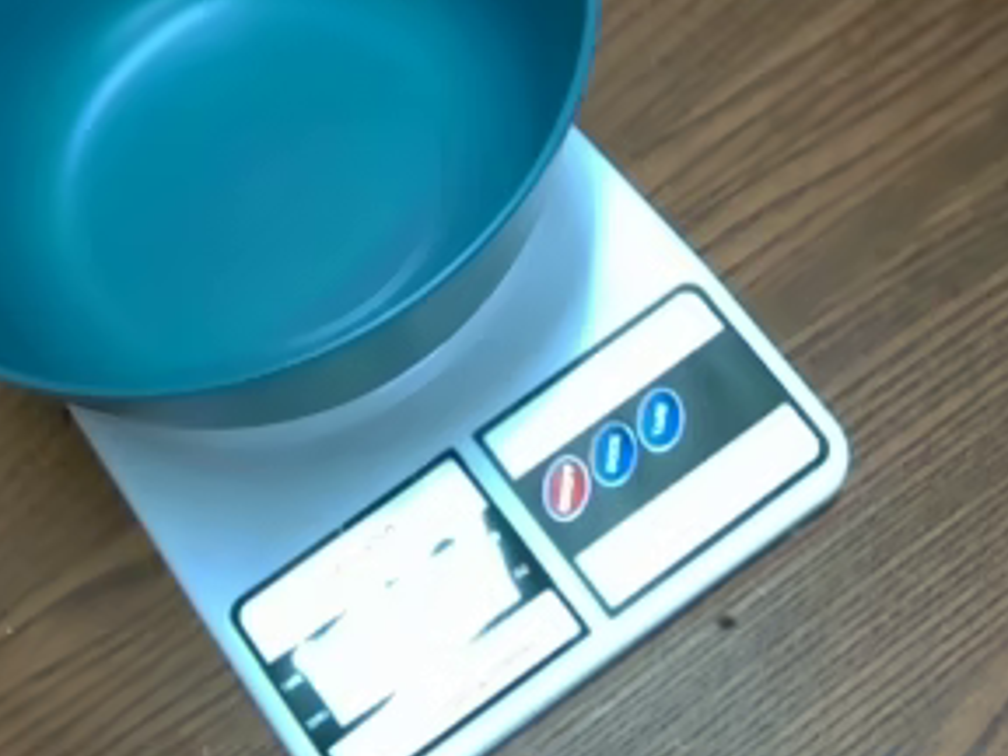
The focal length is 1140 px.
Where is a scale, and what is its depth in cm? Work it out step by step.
Pixel: (432, 544)
Endpoints: (212, 628), (729, 294)
Size in pixels = sqrt((729 - 212)^2 + (628 - 294)^2) = 616 px
Actual size: about 15.2 cm
Depth = focal length * actual size / size in pixels = 1140 * 15.2 / 616 = 28.1 cm
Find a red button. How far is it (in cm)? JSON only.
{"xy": [572, 477], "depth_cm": 27.6}
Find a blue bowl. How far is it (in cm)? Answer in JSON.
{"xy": [197, 71], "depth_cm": 30.2}
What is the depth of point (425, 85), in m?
0.29
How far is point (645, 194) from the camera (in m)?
0.32
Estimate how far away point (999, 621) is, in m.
0.27
